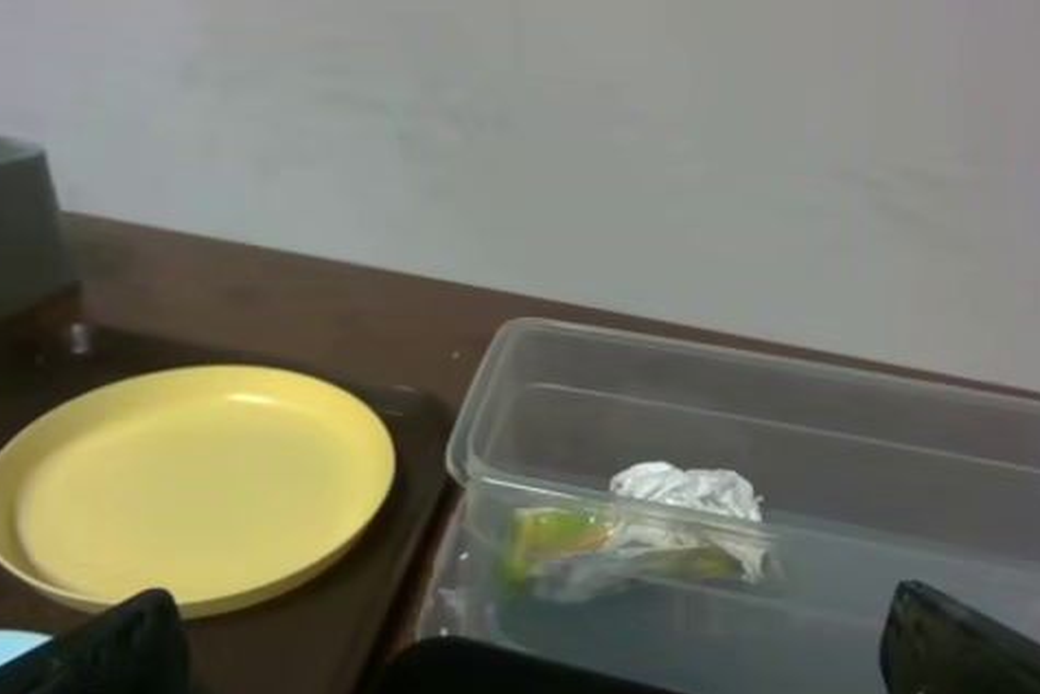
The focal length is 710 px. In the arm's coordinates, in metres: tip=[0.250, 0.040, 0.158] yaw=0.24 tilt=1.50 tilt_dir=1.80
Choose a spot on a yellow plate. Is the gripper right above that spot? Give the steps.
Yellow plate: pixel (198, 480)
Where the gripper would land: below the image
Gap right in the image ≈ -0.152 m
Gap up in the image ≈ 0.229 m
Image right, in the arm's axes = (cos(yaw), sin(yaw)) = (cos(0.24), sin(0.24)) = (0.971, 0.238)
Image up, in the arm's axes = (-sin(yaw), cos(yaw)) = (-0.238, 0.971)
Move = gap right × image right + gap up × image up = -0.152 × (0.971, 0.238) + 0.229 × (-0.238, 0.971) = (-0.202, 0.186) m
Goal = tip + move = (0.250, 0.040) + (-0.202, 0.186) = (0.048, 0.226) m
Length of the move = √((-0.202)² + 0.186²) = 0.275 m
Lined up (within 0.02 m)? 0.275 ≥ 0.02, so no
